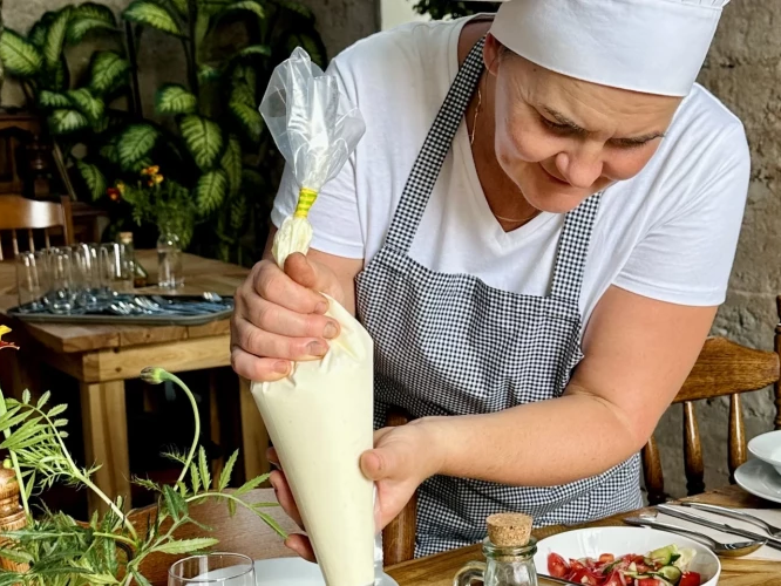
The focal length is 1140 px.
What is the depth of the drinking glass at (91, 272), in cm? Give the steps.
Edge pixels: (91, 244), (96, 309)
Actual size across the view ≈ 18.8 cm
Size in pixels = √((96 - 91)² + (309 - 244)²) = 65 px
Distance = focal length · actual size / size in pixels = 1140 · 18.8 / 65 = 329.7 cm
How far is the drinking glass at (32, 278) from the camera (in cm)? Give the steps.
Edge pixels: (29, 251), (33, 302)
Actual size across the view ≈ 14.9 cm
Size in pixels = √((33 - 29)² + (302 - 251)²) = 51 px
Distance = focal length · actual size / size in pixels = 1140 · 14.9 / 51 = 333.1 cm
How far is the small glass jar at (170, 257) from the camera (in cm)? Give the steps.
Edge pixels: (168, 230), (170, 291)
Actual size across the view ≈ 19.6 cm
Size in pixels = √((170 - 168)² + (291 - 230)²) = 61 px
Distance = focal length · actual size / size in pixels = 1140 · 19.6 / 61 = 366.3 cm
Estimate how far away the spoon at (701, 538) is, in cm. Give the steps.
Edge pixels: (624, 521), (758, 549)
Actual size across the view ≈ 16.7 cm
Size in pixels = √((758 - 624)² + (549 - 521)²) = 137 px
Distance = focal length · actual size / size in pixels = 1140 · 16.7 / 137 = 139.0 cm
